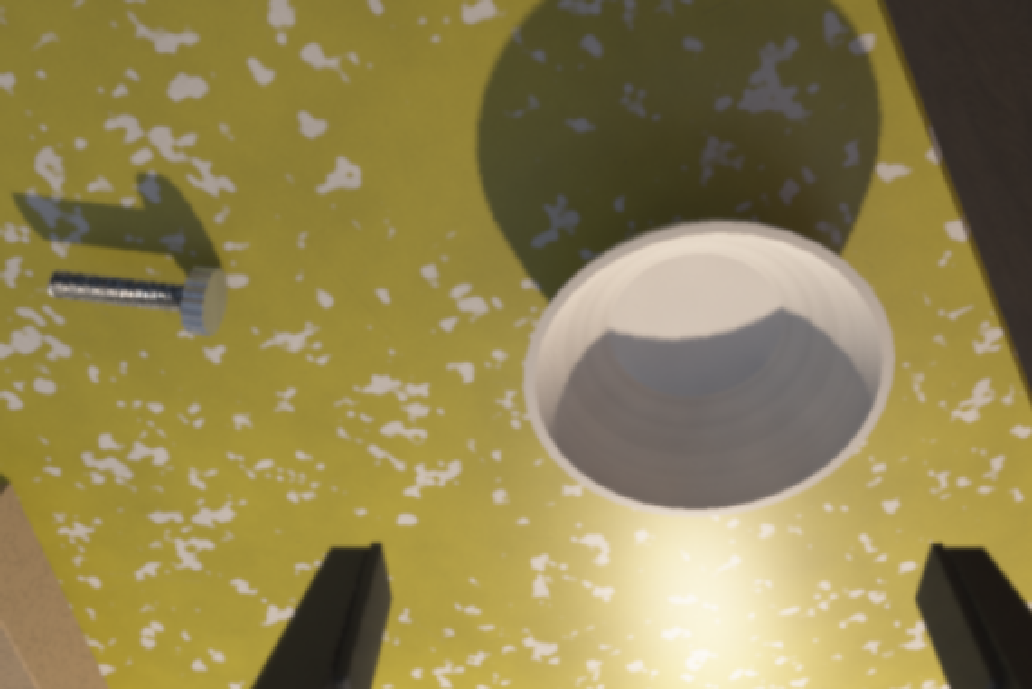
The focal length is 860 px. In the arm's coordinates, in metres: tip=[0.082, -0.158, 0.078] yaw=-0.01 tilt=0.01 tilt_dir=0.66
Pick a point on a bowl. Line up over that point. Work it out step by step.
Bowl: pixel (709, 368)
Where the gripper would land: (625, 252)
Gap right in the picture: about 0.027 m
Gap up in the picture: about -0.049 m
Picture right, in the arm's axes = (cos(yaw), sin(yaw)) = (cos(-0.01), sin(-0.01)) = (1.000, -0.010)
Picture up, in the arm's axes = (-sin(yaw), cos(yaw)) = (0.010, 1.000)
Move = gap right * picture right + gap up * picture up = 0.027 * (1.000, -0.010) + (-0.049) * (0.010, 1.000) = (0.027, -0.049) m
Target = tip + move = (0.082, -0.158) + (0.027, -0.049) = (0.109, -0.207) m
Length of the move = sqrt(0.027^2 + (-0.049)^2) = 0.056 m
Lined up to begin with (within 0.02 m)? 0.056 >= 0.02, so no
